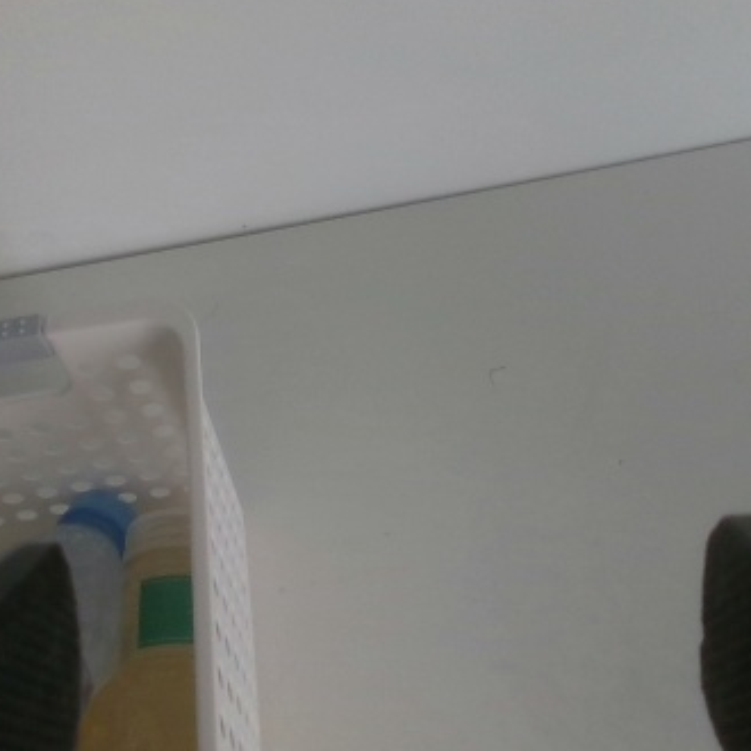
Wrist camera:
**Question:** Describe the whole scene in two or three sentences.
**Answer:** A white basket with small round holes sits at the left on a plain pale grey surface, holding a clear bottle with a blue cap and a bottle of yellowish liquid with a green label. The rest of the surface is bare apart from a few tiny specks, with a plain light area behind it. Two dark gripper fingers show at the lower left and right edges.

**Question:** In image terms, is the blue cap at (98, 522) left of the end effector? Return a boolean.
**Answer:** true

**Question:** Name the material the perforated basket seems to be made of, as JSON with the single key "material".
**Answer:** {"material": "plastic"}

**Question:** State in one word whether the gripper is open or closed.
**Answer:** Open

